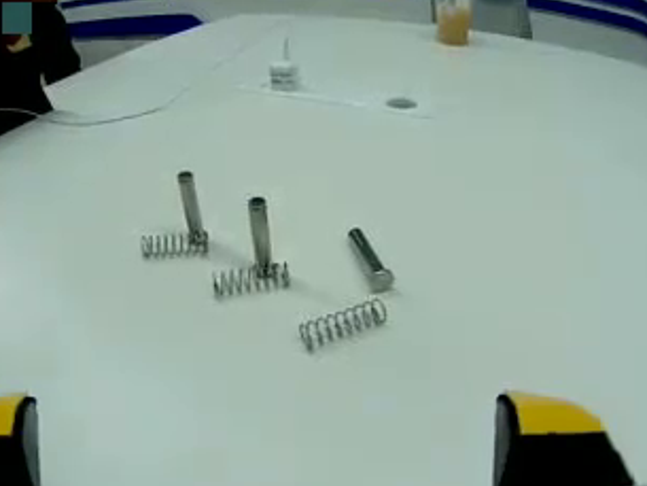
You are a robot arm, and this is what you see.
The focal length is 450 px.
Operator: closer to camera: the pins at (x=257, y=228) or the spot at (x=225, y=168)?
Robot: The pins at (x=257, y=228)
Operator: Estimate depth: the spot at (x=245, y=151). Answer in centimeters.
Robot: 46.0 centimeters
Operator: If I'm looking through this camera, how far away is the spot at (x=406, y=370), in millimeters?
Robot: 243 millimeters
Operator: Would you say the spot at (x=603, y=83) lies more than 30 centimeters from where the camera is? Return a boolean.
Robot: True
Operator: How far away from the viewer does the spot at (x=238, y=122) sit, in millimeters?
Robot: 526 millimeters
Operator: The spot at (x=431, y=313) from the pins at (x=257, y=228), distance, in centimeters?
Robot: 12.4 centimeters
